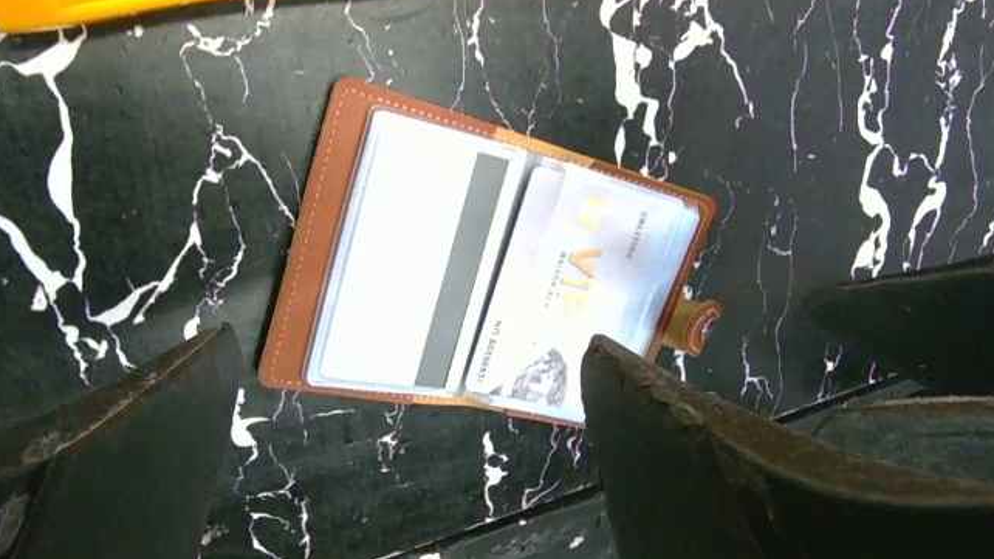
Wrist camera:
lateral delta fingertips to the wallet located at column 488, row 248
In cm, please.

It's 2.8 cm right.

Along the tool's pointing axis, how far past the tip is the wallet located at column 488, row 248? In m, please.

Estimated 0.073 m.

